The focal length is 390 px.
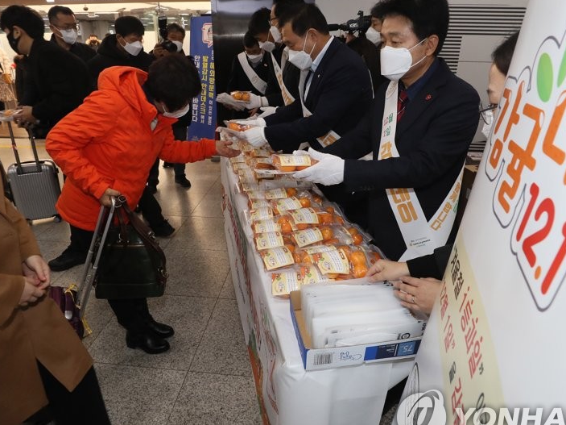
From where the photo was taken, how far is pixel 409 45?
1.53m

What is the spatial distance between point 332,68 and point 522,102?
1.65 metres

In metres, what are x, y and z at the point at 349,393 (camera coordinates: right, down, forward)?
(0.19, 0.50, 1.12)

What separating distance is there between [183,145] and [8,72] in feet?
24.3

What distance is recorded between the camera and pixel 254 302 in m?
1.68

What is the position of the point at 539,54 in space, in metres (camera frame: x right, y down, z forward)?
(0.40, -0.25, 0.59)

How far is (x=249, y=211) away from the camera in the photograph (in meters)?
1.75

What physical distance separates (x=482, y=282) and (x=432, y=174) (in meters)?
0.87

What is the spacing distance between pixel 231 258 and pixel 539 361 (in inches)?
95.2

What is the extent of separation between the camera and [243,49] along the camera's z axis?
5.18 m

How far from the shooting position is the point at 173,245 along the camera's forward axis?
3.48 metres

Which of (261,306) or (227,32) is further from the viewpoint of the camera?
(227,32)

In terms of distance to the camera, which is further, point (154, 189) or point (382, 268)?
point (154, 189)

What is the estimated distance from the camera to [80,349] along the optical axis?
1397 millimetres

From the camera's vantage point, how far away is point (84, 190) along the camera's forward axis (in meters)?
1.72

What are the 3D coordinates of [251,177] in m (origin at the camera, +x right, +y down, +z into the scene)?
(-0.17, -0.19, 2.16)

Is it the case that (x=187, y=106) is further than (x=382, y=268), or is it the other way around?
(x=187, y=106)

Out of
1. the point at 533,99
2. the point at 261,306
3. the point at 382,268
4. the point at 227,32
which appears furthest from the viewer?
the point at 227,32

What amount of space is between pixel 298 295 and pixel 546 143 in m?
0.76

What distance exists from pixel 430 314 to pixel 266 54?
13.2 feet

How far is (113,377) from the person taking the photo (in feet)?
7.00

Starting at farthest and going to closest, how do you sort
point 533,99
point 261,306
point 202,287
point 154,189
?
1. point 154,189
2. point 202,287
3. point 261,306
4. point 533,99

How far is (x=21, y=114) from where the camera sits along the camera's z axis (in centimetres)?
311
